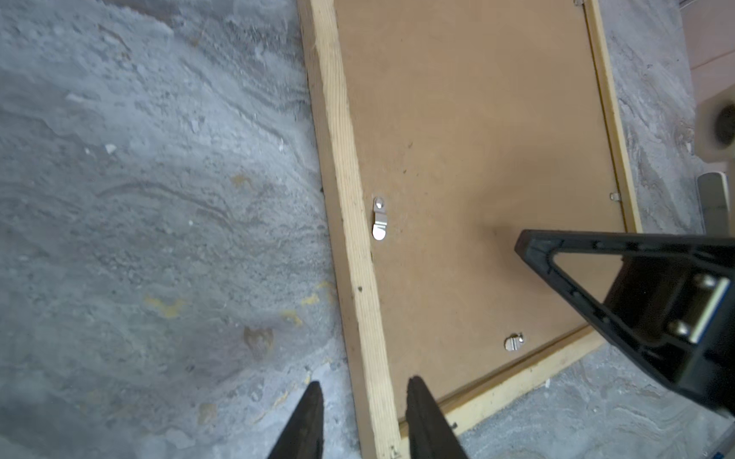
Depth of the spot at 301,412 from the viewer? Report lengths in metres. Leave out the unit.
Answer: 0.078
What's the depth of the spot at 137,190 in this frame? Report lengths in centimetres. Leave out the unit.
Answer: 12.4
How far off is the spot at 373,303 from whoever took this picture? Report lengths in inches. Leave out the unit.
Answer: 5.8
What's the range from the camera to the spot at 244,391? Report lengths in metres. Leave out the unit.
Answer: 0.134
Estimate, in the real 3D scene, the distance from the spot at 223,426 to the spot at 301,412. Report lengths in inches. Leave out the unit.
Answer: 3.1
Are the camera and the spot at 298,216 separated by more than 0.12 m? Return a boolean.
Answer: True
